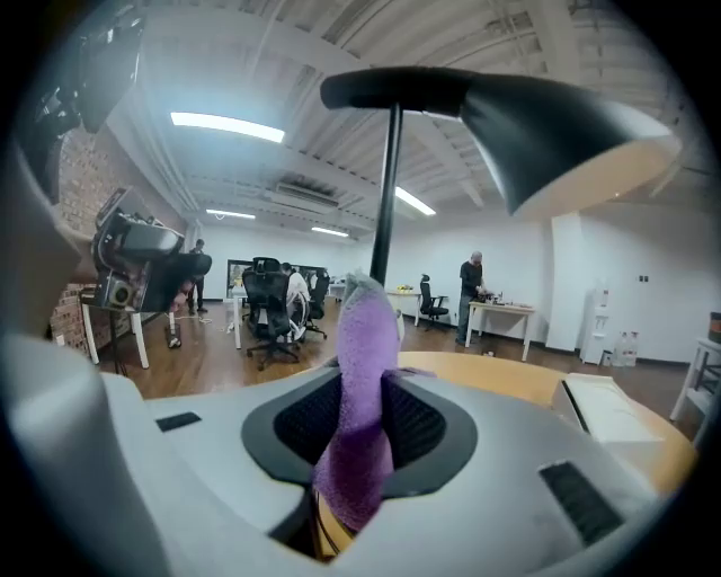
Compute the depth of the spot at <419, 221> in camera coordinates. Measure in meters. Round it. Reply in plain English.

About 3.9 meters from the camera.

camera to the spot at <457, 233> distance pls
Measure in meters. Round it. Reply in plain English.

About 3.2 meters.

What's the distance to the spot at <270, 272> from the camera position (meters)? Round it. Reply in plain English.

Looks like 1.5 meters.

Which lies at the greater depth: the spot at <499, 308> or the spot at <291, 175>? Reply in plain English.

The spot at <291, 175> is further.

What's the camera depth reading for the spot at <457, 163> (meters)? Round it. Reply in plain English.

Approximately 1.9 meters.

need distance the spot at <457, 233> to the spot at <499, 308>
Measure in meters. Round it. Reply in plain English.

1.8 meters or so.

